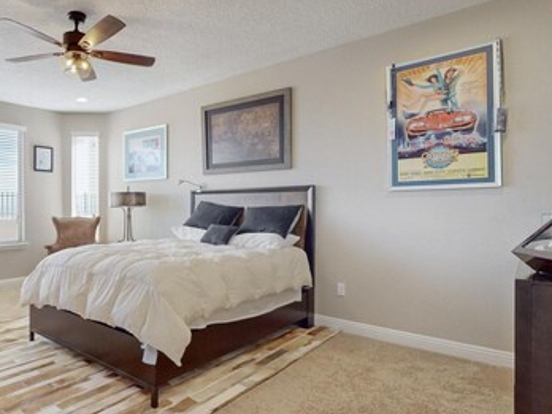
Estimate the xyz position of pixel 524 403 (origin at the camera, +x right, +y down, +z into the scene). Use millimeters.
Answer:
(872, 723, 1706)

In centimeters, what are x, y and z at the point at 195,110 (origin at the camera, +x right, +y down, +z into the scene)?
(-102, -119, 482)

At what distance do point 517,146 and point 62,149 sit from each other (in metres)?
5.52

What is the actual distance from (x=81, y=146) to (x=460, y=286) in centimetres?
524

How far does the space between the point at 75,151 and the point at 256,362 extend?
15.0ft

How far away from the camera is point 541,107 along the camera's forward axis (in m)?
3.15

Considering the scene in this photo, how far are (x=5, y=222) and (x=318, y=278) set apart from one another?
4.30 metres

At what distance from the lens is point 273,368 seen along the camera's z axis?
2853 mm

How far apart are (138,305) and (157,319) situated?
0.15 m

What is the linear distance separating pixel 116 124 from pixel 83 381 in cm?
425

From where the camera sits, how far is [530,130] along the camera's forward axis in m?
3.18

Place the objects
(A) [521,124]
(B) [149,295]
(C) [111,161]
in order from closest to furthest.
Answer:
(B) [149,295] < (A) [521,124] < (C) [111,161]

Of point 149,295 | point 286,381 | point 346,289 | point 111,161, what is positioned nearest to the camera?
point 149,295

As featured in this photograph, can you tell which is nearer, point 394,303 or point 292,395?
point 292,395

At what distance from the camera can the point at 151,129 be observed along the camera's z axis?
521 cm

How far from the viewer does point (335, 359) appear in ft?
10.3

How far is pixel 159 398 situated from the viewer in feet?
7.45

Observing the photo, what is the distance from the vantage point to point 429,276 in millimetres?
3513

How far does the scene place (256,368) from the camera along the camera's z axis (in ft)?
9.27

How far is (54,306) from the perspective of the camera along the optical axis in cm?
275

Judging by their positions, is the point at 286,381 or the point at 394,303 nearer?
the point at 286,381

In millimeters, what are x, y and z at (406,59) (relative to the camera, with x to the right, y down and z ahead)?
(1001, -1202, 3577)

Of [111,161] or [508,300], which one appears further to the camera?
[111,161]
